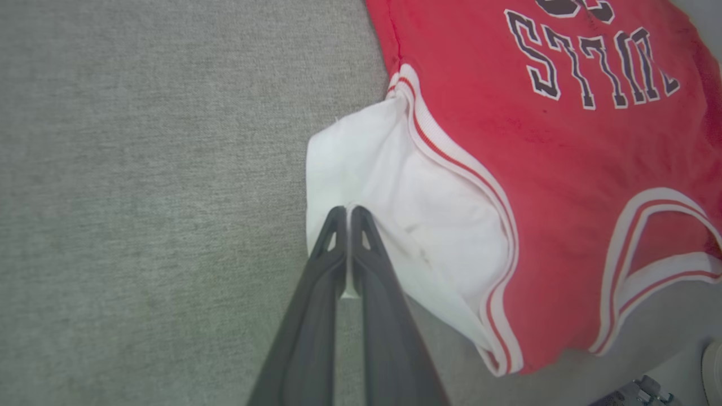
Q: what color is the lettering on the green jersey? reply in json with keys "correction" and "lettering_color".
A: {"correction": "the jersey is red, not green", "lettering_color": "black with white outlines"}
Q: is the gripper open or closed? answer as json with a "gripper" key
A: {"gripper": "closed"}
Q: Point (102, 230) further away than point (520, 36)? (yes/no)
A: no
Q: What distance is there between point (488, 58) and point (124, 296)? Report lengths in inches.
A: 8.8 inches
Q: From where this photo was taken, how far away is the garment at (451, 203)? Report lengths in inches.
A: 5.6 inches
Q: What is the depth value of point (124, 296)? Report lengths in inches.
A: 4.2 inches
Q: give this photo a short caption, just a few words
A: gripper reaching for sports clothing
